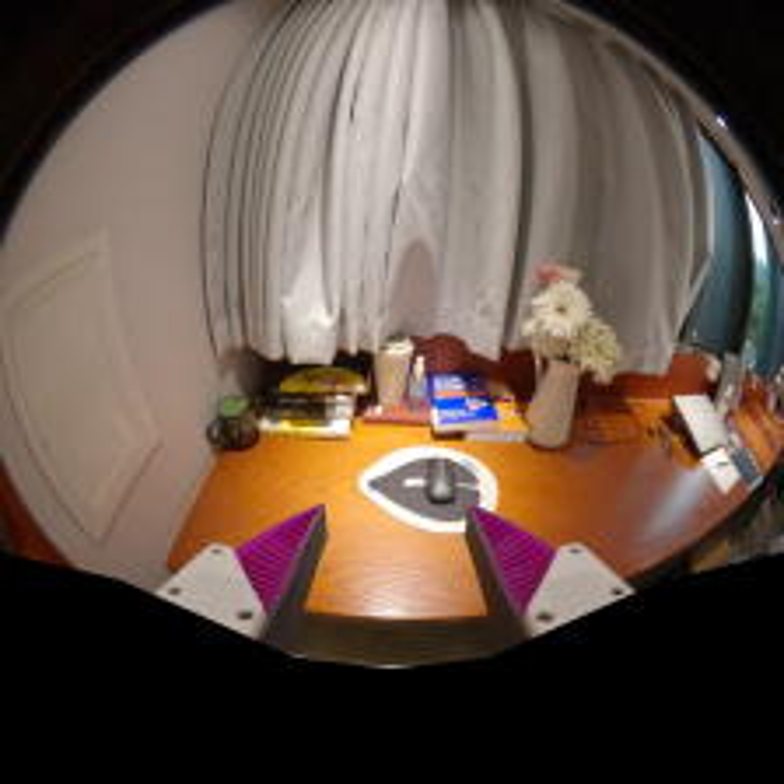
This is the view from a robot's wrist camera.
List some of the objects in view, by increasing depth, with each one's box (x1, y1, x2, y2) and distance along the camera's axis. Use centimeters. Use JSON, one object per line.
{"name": "white flower", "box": [522, 280, 592, 340], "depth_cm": 48.1}
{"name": "white flower", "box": [570, 315, 623, 385], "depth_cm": 48.6}
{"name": "white flower", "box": [532, 332, 570, 357], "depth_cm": 53.7}
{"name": "black computer mouse", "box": [424, 458, 455, 504], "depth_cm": 54.0}
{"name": "dark green mug", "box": [206, 396, 259, 452], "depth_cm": 58.1}
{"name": "white flower vase", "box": [525, 360, 581, 448], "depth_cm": 61.8}
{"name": "cream tumbler", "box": [374, 336, 413, 406], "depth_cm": 66.2}
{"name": "clear spray bottle", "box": [406, 357, 427, 410], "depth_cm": 68.2}
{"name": "blue book", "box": [427, 371, 500, 434], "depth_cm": 71.7}

